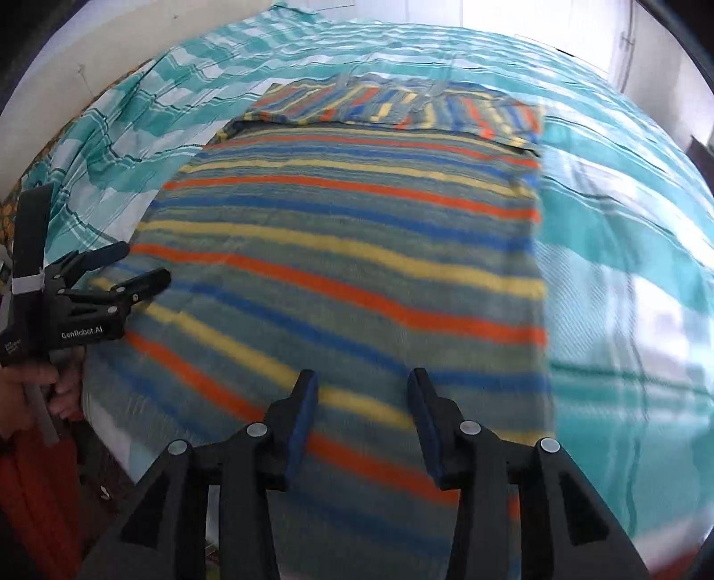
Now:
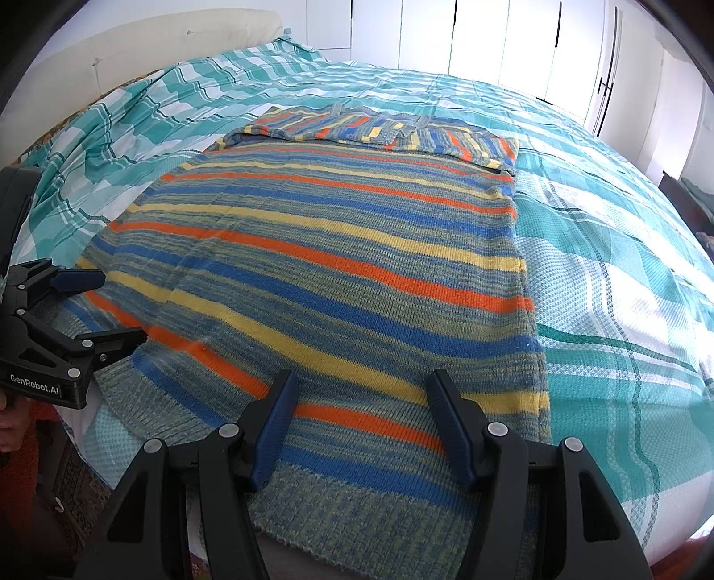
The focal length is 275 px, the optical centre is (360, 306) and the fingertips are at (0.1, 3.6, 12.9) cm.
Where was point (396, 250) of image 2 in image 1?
[406, 274]
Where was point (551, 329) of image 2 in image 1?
[566, 362]
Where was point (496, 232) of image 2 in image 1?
[517, 246]
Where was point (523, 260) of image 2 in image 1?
[543, 282]
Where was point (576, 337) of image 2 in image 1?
[590, 370]
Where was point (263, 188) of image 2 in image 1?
[266, 197]
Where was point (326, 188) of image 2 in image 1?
[332, 192]
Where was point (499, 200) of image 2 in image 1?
[522, 199]
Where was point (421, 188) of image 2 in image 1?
[437, 186]
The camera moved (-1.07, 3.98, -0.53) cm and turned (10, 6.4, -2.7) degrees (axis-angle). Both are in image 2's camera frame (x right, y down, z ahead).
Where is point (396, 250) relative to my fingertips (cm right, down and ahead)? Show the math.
Match in image 1: (406, 274)
Lens distortion: small
Corrected for the turn = (406, 274) rotated by (-10, -6.4, 2.7) degrees = (375, 324)
Disparity in y = 324 - 250 = 74 px
Pixels from centre = 324 - 306 = 18 px
Depth = (focal length · move down - pixels from centre · move ahead) / disparity = (275 · 3.98 - 18 · (-0.53)) / 74 = (1094.5 - (-9.54)) / 74 = 1104.04 / 74 = 14.9 cm
Right of the camera = (x - centre x) · depth / focal length = (396 - 360) · 14.9 / 275 = 2.0 cm
Down from the camera = (y - centre y) · depth / focal length = (250 - 306) · 14.9 / 275 = -3.0 cm
From the fingertips = (right, down, depth) - fingertips = (2.0, -3.0, 14.9) - (0.1, 3.6, 12.9) = (1.9, -6.6, 2.0) cm
Between the fingers? no
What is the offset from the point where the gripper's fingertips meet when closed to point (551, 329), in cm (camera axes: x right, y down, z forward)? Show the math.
Match in image 1: (566, 362)
Lens distortion: too large to triangulate
Estimated depth ≈ 11.5 cm
Right of the camera ≈ 9.7 cm
Down from the camera ≈ 1.2 cm
From the fingertips = (right, down, depth) - fingertips = (9.7, 1.2, 11.5) - (0.1, 3.6, 12.9) = (9.6, -2.4, -1.4) cm
Between the fingers? no
